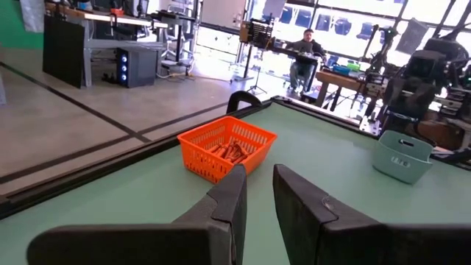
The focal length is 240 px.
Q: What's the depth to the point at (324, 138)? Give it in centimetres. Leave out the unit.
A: 66.8
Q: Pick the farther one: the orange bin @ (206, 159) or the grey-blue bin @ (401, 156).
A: grey-blue bin
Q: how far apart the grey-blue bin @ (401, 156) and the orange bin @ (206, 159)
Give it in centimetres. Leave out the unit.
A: 42.1
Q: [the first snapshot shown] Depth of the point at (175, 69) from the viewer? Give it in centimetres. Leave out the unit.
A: 396.4
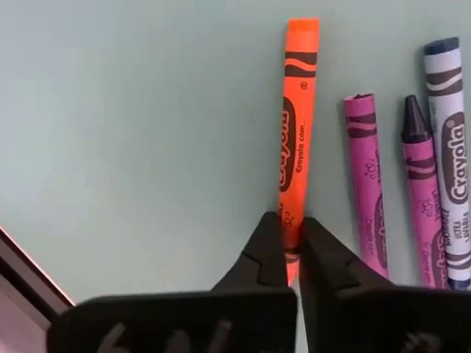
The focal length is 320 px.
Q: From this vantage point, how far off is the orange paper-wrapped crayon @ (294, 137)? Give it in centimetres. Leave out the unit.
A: 8.8
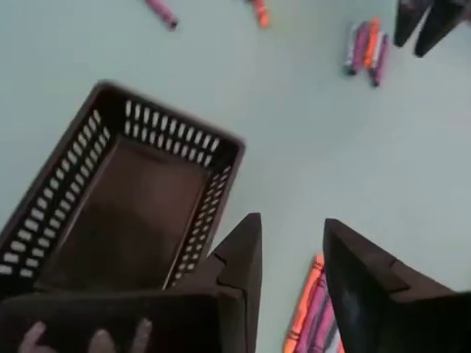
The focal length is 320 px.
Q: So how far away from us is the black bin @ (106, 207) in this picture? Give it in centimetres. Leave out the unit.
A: 25.7
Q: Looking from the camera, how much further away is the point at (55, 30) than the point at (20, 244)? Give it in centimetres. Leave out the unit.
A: 7.9
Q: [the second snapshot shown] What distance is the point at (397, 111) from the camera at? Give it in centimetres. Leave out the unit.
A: 8.6
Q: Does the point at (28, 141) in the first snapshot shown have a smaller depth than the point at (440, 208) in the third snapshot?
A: No
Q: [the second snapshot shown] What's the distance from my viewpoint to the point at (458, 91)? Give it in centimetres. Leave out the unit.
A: 7.7
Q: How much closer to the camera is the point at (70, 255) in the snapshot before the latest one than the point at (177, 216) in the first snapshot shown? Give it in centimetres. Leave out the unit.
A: 19.5
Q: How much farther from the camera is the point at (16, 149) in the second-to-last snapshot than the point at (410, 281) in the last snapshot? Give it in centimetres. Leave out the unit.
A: 5.0
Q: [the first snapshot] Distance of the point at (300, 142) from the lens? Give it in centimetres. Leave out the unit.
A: 61.2
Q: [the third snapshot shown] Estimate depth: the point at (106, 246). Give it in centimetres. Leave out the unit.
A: 24.8
